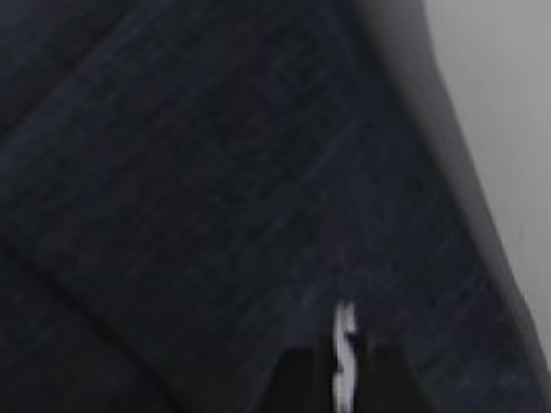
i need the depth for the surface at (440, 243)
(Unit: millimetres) It's about 186mm away.
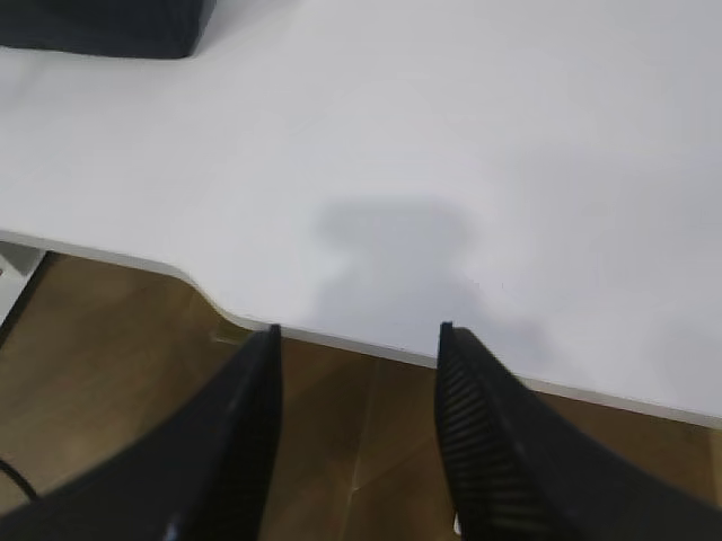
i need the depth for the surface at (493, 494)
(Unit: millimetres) It's about 82mm away.
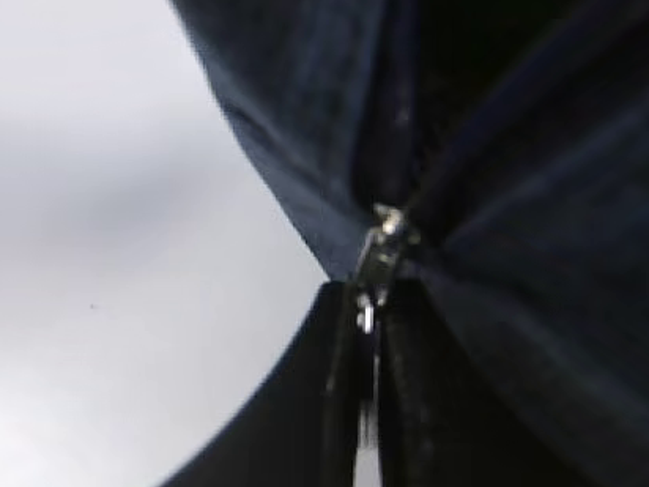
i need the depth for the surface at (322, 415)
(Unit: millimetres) It's about 82mm away.
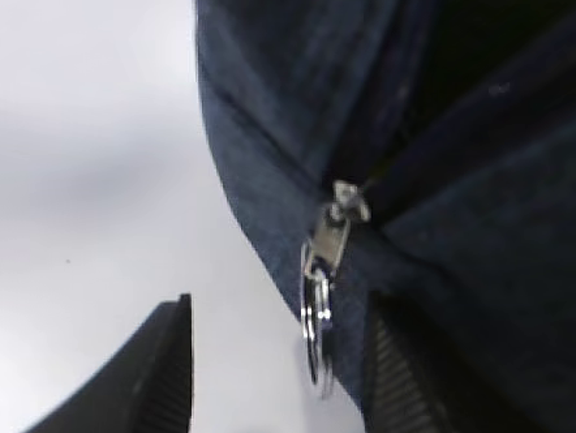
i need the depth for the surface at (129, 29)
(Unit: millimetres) It's about 256mm away.
